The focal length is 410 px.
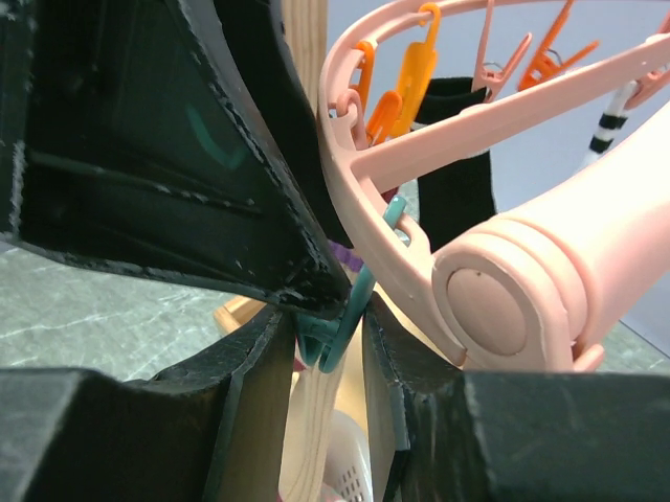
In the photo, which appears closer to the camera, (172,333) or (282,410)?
(282,410)

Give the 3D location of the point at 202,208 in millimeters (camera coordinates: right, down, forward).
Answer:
(-35, -10, 101)

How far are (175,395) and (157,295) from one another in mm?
560

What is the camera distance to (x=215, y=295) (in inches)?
21.92

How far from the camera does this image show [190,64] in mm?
87

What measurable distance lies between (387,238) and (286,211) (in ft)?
0.086

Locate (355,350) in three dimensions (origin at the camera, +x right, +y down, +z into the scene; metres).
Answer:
(0.015, 0.126, 0.510)

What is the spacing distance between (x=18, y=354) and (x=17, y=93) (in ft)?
1.801

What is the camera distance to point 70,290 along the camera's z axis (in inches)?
21.61

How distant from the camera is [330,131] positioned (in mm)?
126

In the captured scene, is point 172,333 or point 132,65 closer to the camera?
point 132,65

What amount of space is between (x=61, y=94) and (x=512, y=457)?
100mm

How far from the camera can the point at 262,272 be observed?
10.9cm

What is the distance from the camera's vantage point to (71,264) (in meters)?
0.095

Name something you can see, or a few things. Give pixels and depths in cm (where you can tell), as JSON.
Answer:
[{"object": "pale tan sock", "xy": [319, 418]}, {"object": "black sock", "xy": [454, 179]}, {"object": "teal clip", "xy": [343, 314], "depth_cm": 12.3}]

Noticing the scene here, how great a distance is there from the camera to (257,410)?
0.079 metres

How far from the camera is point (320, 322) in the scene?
0.127 m
